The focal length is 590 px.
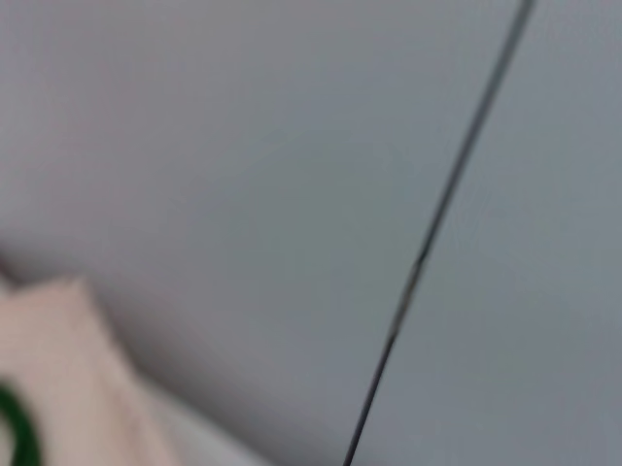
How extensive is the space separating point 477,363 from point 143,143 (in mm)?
233

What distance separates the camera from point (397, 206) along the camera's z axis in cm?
28.9

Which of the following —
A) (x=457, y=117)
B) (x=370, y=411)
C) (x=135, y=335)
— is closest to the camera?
(x=457, y=117)

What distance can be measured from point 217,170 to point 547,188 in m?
0.181

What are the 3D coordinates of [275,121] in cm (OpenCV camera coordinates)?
(-2.2, -5.9, 30.7)

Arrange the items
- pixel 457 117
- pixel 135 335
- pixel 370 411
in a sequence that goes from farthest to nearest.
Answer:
pixel 135 335 > pixel 370 411 > pixel 457 117

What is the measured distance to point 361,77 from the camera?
0.890ft

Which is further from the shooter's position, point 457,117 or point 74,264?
point 74,264

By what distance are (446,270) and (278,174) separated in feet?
0.338

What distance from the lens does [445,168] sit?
0.268 metres

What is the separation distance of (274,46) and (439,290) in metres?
0.146

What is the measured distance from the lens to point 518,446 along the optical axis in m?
0.303

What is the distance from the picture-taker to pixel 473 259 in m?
0.278

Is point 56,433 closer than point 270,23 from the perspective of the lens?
No

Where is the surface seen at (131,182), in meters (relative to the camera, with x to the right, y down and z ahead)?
(-0.120, -0.034, 0.383)

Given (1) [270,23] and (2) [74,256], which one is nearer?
(1) [270,23]

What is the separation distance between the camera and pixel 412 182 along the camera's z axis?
0.279 meters

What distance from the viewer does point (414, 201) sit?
28.3 centimetres

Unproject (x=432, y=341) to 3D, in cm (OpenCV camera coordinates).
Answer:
(6.0, 5.6, 30.8)

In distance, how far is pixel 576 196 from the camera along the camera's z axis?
244 millimetres

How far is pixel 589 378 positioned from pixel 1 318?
385 mm

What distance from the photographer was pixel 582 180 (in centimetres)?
24.0

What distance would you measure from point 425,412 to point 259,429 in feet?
0.430
